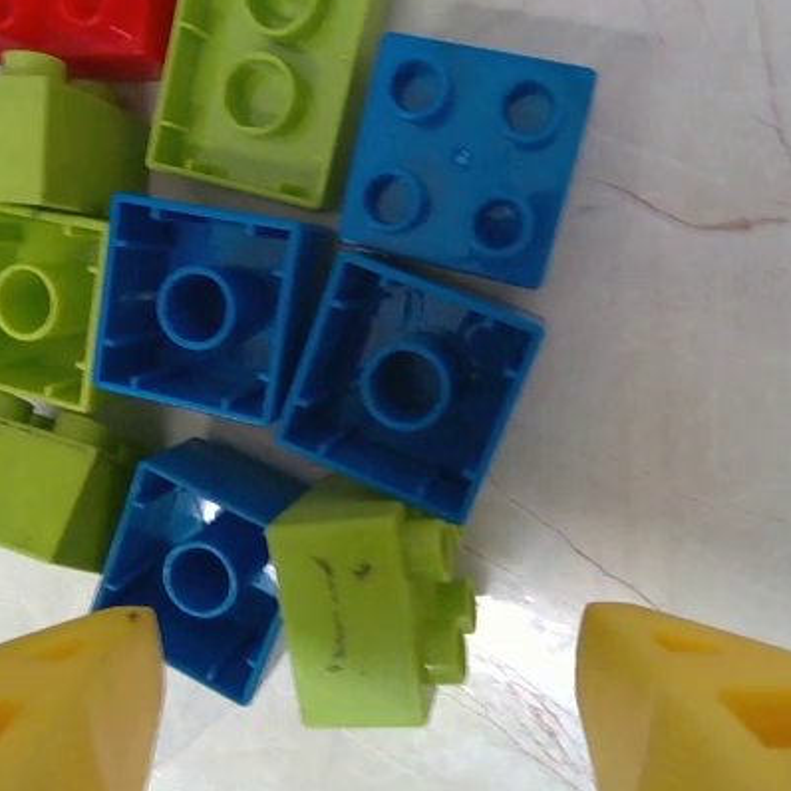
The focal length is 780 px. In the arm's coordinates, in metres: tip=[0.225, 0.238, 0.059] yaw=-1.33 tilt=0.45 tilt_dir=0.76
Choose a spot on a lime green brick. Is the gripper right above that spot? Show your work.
Lime green brick: at (360, 605)
Where the gripper would land: (397, 588)
Gap right in the picture ≈ -0.006 m
Gap up in the picture ≈ -0.003 m
Picture right, in the arm's axes = (cos(yaw), sin(yaw)) = (cos(-1.33), sin(-1.33)) = (0.238, -0.971)
Picture up, in the arm's axes = (-sin(yaw), cos(yaw)) = (0.971, 0.238)
Move = gap right * picture right + gap up * picture up = -0.006 * (0.238, -0.971) + (-0.003) * (0.971, 0.238) = (-0.004, 0.005) m
Goal = tip + move = (0.225, 0.238) + (-0.004, 0.005) = (0.221, 0.243) m
Distance to move = sqrt((-0.004)^2 + 0.005^2) = 0.006 m
Lined up (within 0.02 m)? 0.006 < 0.02, so yes
